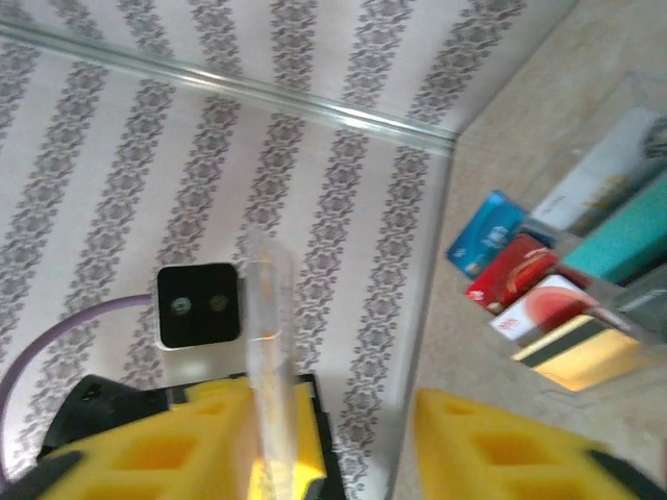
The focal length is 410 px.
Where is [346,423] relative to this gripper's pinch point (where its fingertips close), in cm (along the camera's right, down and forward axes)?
(2.3, 27.6, 65.9)

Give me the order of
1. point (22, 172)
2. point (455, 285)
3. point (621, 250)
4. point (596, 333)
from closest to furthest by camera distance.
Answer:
point (621, 250) < point (596, 333) < point (455, 285) < point (22, 172)

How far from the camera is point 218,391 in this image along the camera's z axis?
0.17 metres

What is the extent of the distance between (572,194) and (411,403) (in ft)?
1.86

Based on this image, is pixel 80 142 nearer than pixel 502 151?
No

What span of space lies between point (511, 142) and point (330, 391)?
0.52 metres

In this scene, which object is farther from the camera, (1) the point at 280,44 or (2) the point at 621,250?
(1) the point at 280,44

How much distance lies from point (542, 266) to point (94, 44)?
36.19 inches

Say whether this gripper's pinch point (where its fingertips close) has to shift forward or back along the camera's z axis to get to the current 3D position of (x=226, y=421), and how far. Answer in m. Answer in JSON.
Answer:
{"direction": "back", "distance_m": 0.020}

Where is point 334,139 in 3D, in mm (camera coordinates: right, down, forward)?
(1, -236, 840)

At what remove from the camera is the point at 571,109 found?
16.53 inches

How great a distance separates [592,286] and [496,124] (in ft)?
1.39

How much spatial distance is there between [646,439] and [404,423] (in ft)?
1.70

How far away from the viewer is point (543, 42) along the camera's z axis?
544mm

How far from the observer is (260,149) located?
82.1 cm

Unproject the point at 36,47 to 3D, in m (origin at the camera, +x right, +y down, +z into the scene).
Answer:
(-0.590, -0.412, 0.807)

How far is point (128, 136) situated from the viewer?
0.80 m

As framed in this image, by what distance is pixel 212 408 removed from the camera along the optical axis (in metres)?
0.08

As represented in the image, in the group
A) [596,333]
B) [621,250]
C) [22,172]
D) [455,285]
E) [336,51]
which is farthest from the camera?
[22,172]

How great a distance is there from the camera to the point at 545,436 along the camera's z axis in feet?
0.22

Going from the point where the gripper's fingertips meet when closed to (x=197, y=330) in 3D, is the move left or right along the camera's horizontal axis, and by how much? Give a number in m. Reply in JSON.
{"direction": "left", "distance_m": 0.068}

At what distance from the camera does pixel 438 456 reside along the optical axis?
7.2cm

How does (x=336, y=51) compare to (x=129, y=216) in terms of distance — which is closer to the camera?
(x=336, y=51)

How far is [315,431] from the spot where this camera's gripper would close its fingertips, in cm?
6.5

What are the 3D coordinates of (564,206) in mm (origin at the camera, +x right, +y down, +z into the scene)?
(137, -28, 242)

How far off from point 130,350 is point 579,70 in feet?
2.54

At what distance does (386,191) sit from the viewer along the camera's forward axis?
0.83 metres
